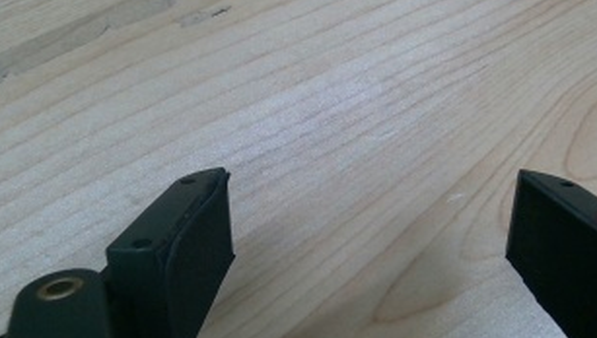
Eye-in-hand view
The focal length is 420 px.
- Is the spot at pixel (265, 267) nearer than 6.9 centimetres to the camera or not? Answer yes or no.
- no
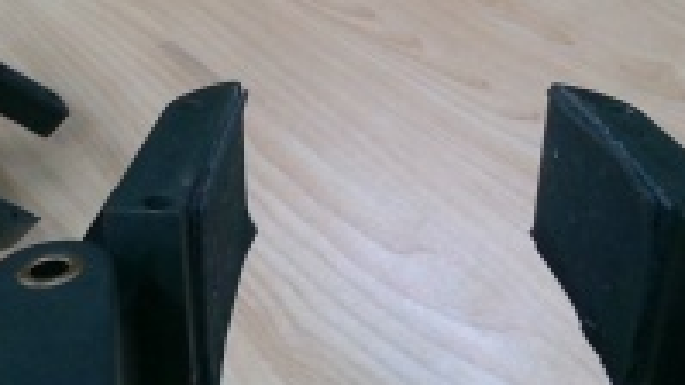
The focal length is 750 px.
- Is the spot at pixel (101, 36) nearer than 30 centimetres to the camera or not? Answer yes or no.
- no
